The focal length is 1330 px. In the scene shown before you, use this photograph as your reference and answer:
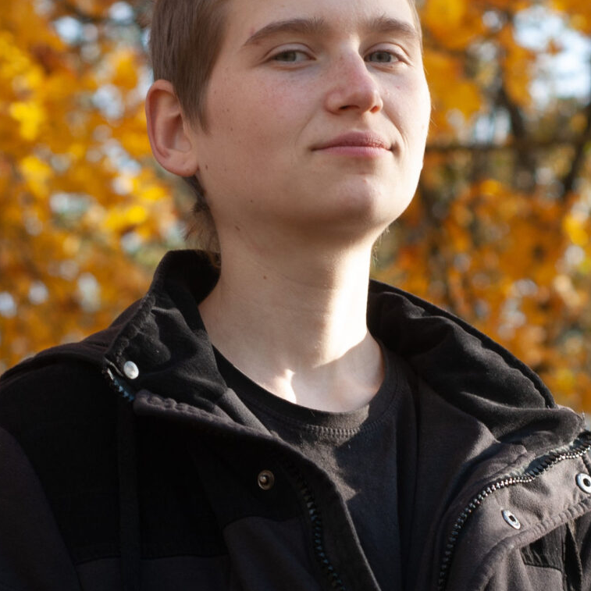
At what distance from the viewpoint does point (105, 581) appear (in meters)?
1.39

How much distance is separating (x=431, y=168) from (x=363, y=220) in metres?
3.54

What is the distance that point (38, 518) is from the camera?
1.40 meters

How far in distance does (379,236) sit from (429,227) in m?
2.25

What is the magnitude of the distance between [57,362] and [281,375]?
289 millimetres

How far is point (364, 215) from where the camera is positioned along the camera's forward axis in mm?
1583

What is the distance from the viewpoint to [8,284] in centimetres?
450

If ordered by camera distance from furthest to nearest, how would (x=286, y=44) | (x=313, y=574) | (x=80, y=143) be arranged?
1. (x=80, y=143)
2. (x=286, y=44)
3. (x=313, y=574)

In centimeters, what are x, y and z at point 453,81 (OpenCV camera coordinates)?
(45, -61, 382)

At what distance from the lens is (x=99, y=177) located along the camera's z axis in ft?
15.0

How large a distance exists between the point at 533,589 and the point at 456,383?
30cm

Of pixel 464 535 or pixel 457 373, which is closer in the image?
pixel 464 535

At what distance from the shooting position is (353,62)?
1.61 metres

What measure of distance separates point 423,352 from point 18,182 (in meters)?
3.22

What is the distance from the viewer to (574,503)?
1.61 m

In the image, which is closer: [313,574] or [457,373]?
[313,574]

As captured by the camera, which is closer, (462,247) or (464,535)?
(464,535)

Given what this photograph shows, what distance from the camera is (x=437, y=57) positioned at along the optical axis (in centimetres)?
389

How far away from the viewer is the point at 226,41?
67.0 inches

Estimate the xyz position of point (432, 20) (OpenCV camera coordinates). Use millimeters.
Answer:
(417, -833, 4055)

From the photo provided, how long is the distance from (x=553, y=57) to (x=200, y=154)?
13.3ft

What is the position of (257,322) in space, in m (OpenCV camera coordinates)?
(-0.05, 0.03, 1.68)

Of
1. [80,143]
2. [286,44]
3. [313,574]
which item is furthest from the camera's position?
[80,143]
